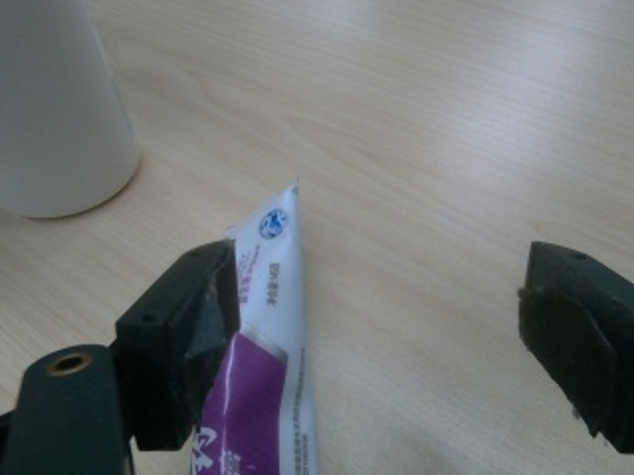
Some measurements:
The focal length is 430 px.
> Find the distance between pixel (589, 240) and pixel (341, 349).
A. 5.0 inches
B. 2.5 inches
A
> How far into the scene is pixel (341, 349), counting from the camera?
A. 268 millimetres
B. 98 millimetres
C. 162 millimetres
C
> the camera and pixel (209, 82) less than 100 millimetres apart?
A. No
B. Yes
A
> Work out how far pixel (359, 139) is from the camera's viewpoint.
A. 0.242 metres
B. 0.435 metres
A
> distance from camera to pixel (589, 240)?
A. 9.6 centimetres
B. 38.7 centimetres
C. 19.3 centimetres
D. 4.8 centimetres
C
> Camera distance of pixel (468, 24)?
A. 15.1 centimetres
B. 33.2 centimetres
B
